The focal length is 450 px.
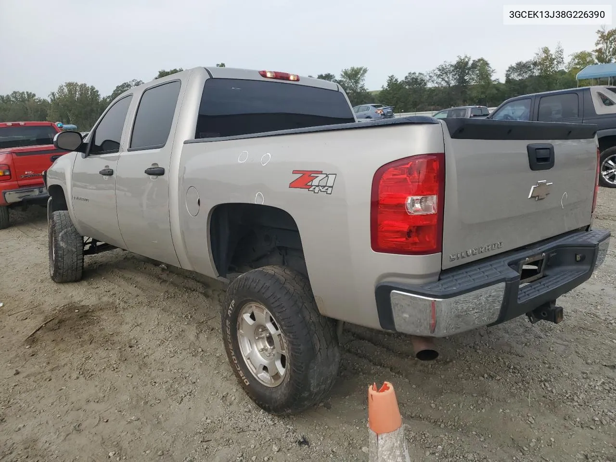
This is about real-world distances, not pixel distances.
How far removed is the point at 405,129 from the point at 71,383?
2.69 m

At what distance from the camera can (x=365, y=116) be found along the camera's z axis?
23.3 m

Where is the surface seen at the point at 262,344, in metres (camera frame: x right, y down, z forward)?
(-0.27, 0.66, 2.63)

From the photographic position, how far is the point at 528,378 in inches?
109

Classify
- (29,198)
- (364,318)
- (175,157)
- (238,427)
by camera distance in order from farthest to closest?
(29,198)
(175,157)
(238,427)
(364,318)

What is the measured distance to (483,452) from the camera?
2.20 m

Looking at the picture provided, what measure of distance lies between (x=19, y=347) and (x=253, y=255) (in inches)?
81.2

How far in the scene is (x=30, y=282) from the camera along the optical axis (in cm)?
513

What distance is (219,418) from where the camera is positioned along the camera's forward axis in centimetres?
257

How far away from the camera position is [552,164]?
92.7 inches

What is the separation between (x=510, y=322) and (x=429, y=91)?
46.7 m

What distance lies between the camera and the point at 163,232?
3.24 metres

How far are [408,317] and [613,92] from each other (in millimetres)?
8812

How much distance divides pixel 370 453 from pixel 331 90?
3.30 metres

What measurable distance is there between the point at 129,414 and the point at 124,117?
8.26ft

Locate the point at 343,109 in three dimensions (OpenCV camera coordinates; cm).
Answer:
(33, -113, 414)

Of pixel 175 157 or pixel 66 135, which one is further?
pixel 66 135

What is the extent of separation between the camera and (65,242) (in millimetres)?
4777

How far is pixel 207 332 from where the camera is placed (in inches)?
142

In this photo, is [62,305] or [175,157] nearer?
[175,157]

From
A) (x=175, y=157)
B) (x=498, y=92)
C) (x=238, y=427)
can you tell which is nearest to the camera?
(x=238, y=427)

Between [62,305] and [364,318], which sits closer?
[364,318]

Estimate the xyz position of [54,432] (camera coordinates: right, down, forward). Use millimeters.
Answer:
(-1420, 1127, 2514)
